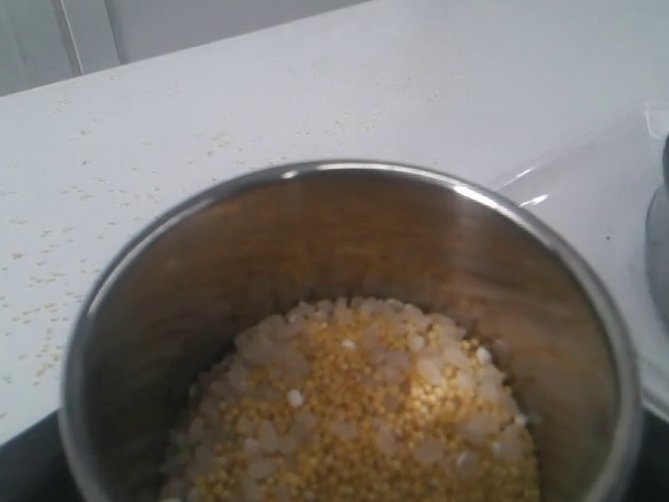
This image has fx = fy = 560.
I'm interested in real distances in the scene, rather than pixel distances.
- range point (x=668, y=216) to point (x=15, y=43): 78.6 centimeters
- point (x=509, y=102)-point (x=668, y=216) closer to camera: Point (x=668, y=216)
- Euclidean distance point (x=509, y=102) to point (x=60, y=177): 27.2 centimeters
